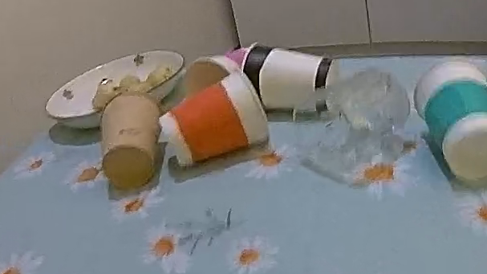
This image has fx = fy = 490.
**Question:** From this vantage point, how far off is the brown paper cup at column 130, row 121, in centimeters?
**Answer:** 46.4 centimeters.

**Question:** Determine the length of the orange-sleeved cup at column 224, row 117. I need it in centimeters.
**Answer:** 9.5 centimeters.

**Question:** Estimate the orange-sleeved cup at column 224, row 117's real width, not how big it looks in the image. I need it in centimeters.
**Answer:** 6.6 centimeters.

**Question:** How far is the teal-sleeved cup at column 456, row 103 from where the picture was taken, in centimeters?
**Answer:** 37.8 centimeters.

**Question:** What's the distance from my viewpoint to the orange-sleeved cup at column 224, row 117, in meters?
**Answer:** 0.452 meters.

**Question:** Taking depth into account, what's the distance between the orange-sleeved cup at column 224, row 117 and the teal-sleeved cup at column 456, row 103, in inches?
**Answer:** 8.2 inches.

